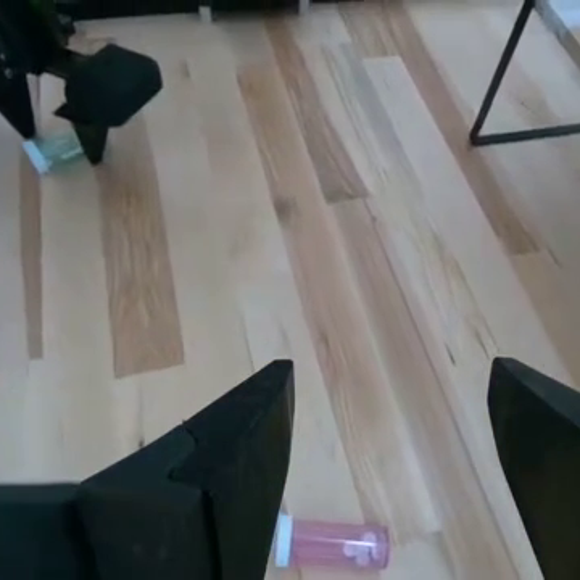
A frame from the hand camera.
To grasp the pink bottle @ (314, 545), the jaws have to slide left.
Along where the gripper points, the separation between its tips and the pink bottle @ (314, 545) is 13.1 cm.
